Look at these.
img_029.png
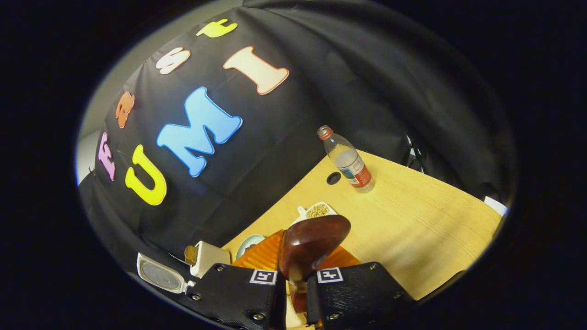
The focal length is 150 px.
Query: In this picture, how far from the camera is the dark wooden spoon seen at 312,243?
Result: 5.8 centimeters
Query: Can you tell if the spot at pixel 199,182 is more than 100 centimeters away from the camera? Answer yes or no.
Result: no
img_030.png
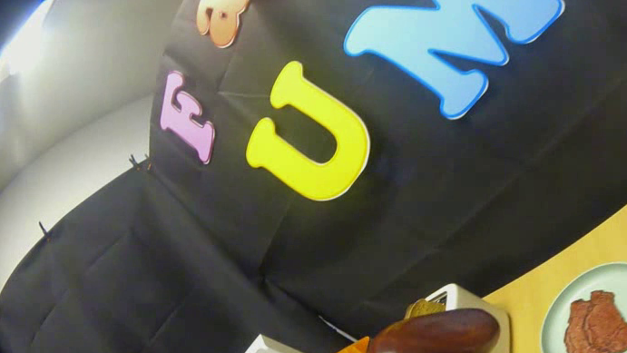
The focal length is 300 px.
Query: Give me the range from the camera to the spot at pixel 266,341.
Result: 36.5 centimeters
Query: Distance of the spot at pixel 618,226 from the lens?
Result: 29.1 centimeters
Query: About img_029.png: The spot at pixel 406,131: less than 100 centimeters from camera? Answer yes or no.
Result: yes
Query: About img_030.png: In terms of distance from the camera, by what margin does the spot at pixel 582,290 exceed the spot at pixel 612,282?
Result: 4.9 centimeters
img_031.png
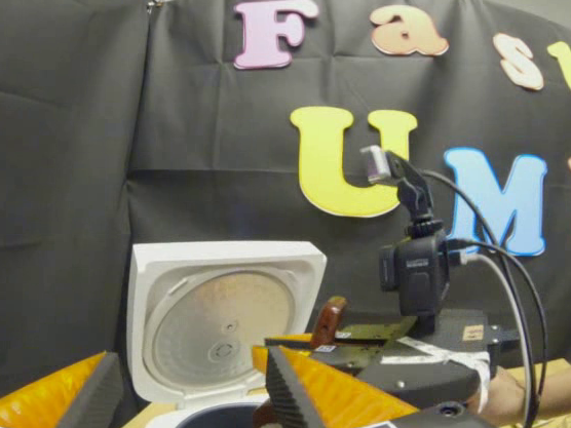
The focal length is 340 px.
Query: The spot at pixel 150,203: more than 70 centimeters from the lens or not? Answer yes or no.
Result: yes
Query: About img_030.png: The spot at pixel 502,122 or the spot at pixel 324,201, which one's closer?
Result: the spot at pixel 502,122
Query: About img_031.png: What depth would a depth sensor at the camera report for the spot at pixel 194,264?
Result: 30.4 centimeters
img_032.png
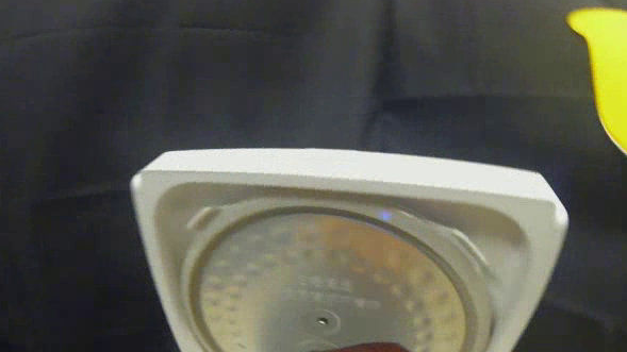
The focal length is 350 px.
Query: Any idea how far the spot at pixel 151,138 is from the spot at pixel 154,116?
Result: 5.6 centimeters
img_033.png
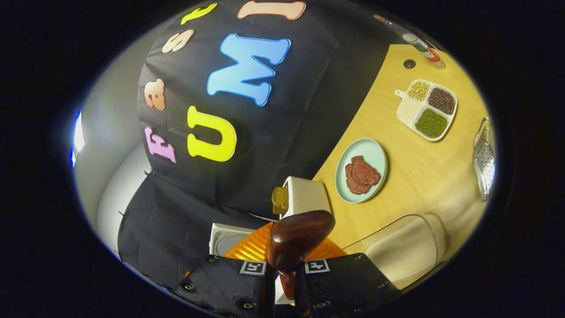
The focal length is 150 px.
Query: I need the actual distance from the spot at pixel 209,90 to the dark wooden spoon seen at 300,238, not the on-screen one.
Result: 67.3 centimeters
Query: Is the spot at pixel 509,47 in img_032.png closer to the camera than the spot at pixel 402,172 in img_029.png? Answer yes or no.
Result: no
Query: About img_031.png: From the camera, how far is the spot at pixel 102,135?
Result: 81.1 centimeters
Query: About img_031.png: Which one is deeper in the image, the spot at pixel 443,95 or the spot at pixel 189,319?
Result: the spot at pixel 443,95
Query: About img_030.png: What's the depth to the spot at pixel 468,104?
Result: 45.1 centimeters
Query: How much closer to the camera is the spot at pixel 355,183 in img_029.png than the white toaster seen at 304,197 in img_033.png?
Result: 14.1 centimeters
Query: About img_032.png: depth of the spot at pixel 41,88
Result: 51.3 centimeters
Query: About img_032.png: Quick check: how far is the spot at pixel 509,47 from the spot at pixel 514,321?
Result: 51.7 centimeters
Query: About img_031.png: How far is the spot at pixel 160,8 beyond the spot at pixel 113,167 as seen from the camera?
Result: 14.1 centimeters
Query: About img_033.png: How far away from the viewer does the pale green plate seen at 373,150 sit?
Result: 35.1 centimeters
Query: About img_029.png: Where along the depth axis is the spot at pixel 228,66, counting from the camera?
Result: 42.8 centimeters
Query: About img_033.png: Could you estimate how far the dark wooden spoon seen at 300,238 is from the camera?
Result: 5.6 centimeters
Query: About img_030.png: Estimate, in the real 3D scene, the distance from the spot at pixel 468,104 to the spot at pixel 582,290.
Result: 41.9 centimeters
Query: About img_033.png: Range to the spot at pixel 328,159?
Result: 62.2 centimeters
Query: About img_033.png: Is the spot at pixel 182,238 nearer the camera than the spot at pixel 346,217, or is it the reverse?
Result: the spot at pixel 346,217
